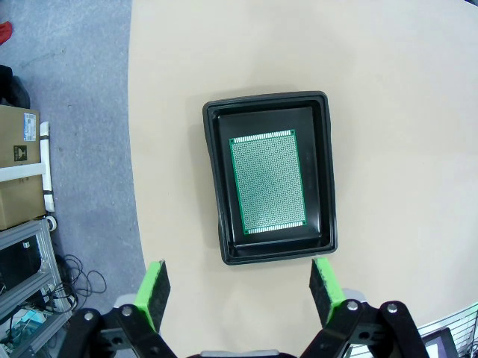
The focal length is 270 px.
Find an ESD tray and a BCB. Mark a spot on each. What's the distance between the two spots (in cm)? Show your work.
ESD tray: pixel (219, 186), depth ~ 29.7 cm
BCB: pixel (267, 183), depth ~ 32.4 cm
Gap across the image ~ 5.6 cm
Depth gap = 32.4 - 29.7 = 2.7 cm
Straight-line distance = sqrt(gap across the image**2 + depth gap**2) = sqrt(5.6**2 + 2.7**2) = 6.2 cm
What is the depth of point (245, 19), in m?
0.299
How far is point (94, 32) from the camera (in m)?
1.096
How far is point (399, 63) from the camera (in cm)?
30.2
